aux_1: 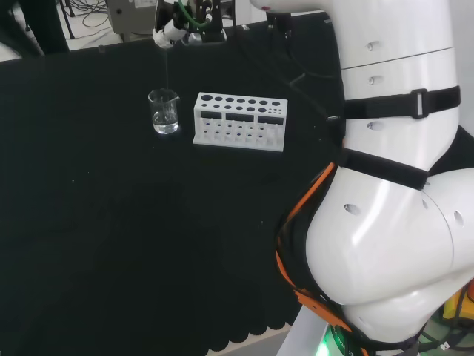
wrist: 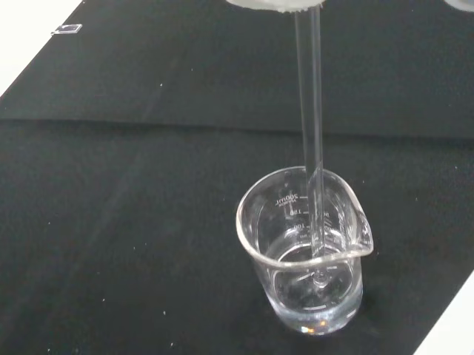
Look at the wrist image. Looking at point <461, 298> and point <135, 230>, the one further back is point <135, 230>.
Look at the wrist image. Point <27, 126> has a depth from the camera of 51.9 centimetres.
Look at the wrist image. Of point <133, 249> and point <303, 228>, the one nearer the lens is point <303, 228>.
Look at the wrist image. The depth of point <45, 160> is 47.4 centimetres.
